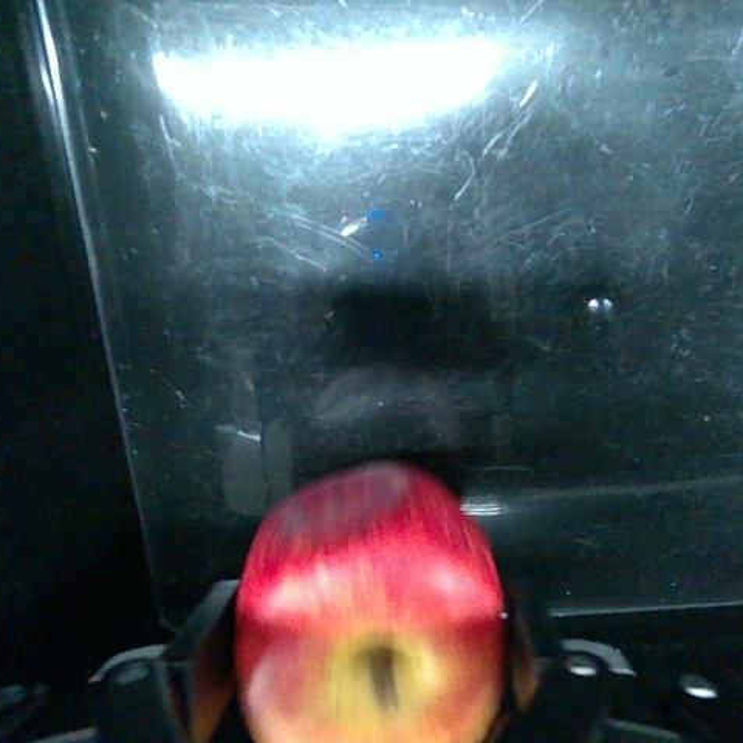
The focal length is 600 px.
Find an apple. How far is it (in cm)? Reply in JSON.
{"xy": [370, 633], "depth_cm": 12.8}
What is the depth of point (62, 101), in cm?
15.8
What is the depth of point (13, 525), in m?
0.14
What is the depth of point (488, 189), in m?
0.17
